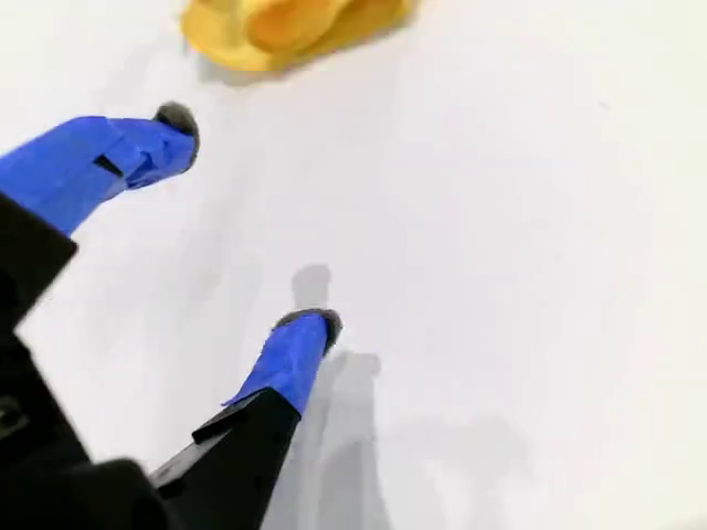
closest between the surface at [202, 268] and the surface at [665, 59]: the surface at [665, 59]
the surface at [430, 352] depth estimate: 5.5 in
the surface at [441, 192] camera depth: 5.9 in
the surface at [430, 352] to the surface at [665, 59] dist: 3.7 in
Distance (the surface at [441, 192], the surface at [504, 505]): 3.3 in
